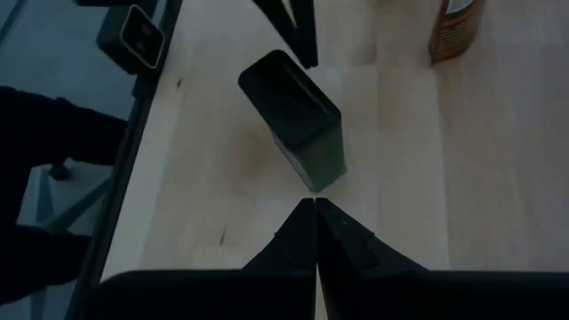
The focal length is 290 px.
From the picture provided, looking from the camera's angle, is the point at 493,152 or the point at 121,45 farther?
the point at 121,45

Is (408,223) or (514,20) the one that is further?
(514,20)

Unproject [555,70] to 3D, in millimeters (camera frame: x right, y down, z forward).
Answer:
(187, -64, 200)

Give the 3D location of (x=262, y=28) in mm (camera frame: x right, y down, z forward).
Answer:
(-24, -128, 275)

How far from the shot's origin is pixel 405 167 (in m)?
0.199

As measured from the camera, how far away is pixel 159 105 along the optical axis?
0.268 m

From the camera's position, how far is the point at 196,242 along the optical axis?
213 mm

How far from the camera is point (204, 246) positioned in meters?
0.210

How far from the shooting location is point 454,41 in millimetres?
204

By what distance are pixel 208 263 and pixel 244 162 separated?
0.259 ft

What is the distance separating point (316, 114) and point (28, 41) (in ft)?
5.952

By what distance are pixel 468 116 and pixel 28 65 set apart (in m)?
1.736

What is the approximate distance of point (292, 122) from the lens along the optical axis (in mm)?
141

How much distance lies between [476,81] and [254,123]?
171 mm

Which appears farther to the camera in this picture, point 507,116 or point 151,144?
point 151,144

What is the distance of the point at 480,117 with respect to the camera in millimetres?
200

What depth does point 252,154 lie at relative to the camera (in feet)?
0.750

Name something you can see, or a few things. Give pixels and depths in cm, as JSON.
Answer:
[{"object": "dark tin", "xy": [297, 116], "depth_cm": 14.1}]
